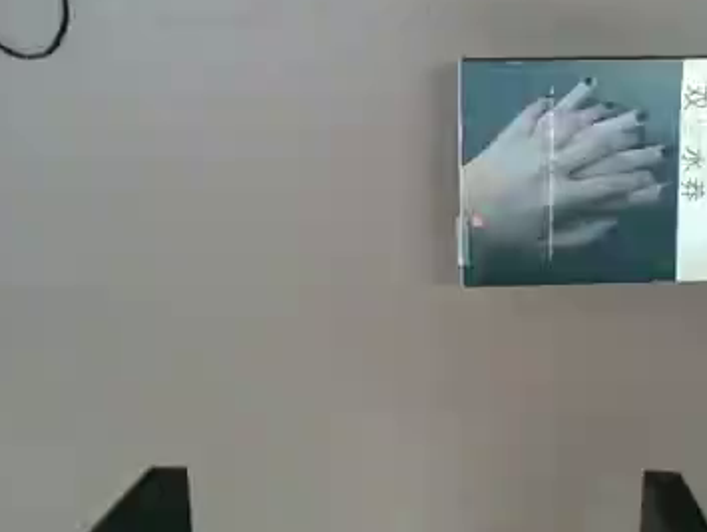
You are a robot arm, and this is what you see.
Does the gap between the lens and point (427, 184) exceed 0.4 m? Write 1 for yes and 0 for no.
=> 1
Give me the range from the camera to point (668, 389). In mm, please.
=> 597 mm.
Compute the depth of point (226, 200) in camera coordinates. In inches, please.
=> 24.0 in.
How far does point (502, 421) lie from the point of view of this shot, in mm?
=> 624 mm.
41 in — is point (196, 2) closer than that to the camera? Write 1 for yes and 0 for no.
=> 1
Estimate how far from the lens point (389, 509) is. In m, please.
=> 0.657 m.
